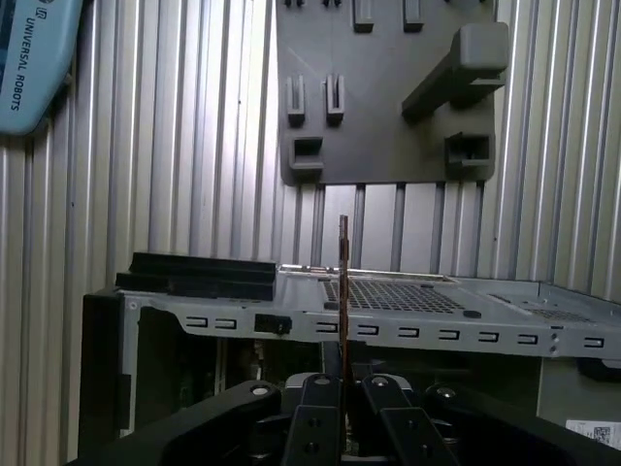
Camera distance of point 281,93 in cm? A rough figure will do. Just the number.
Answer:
36
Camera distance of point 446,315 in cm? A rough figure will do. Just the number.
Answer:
22
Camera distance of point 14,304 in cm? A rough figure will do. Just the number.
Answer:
36
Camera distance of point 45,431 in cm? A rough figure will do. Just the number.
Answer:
37
